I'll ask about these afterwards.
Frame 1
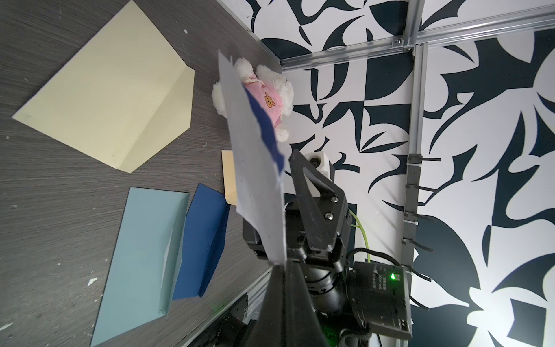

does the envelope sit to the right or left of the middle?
Left
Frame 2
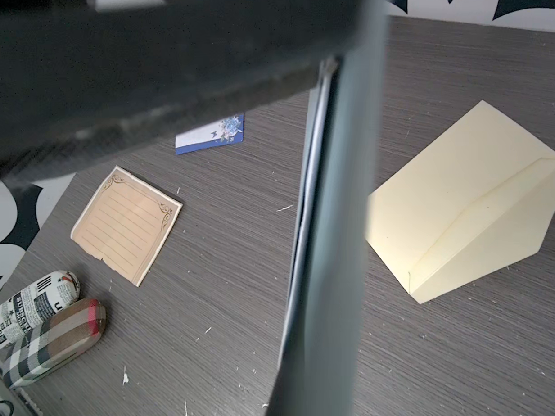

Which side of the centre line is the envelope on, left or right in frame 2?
Right
